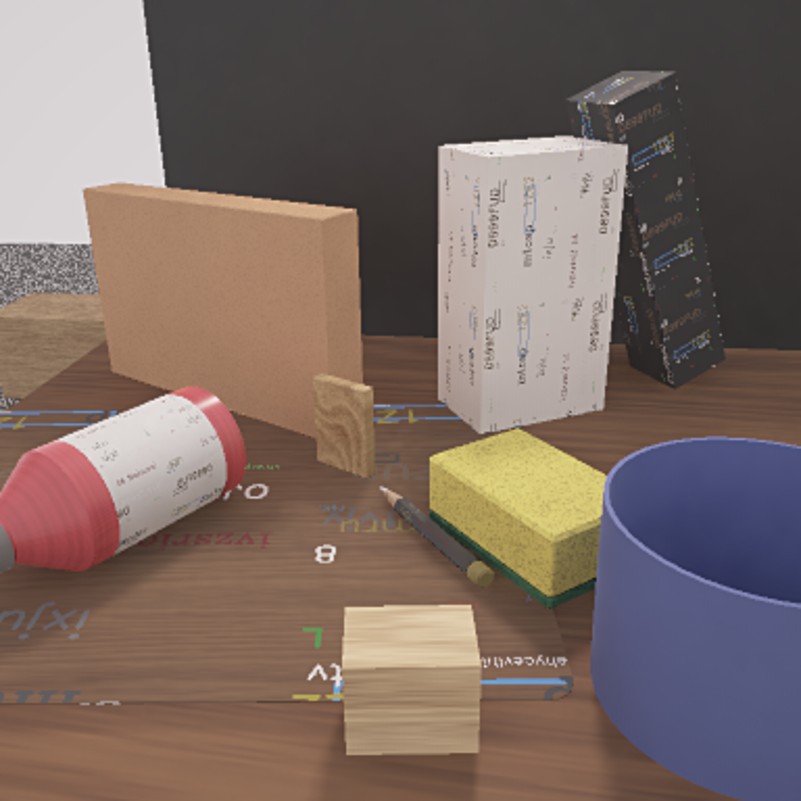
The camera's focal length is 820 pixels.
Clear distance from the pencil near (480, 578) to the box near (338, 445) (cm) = 2
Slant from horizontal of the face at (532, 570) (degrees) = 89
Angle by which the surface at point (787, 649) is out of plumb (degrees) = 1
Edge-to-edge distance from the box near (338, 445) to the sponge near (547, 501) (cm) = 6
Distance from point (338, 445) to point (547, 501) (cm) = 15
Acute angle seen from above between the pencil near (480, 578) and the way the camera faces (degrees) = 30
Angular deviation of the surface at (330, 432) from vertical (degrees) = 0
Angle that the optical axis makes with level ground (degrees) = 24
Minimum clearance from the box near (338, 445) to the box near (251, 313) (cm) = 2
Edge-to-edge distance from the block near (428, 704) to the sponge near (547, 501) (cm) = 6
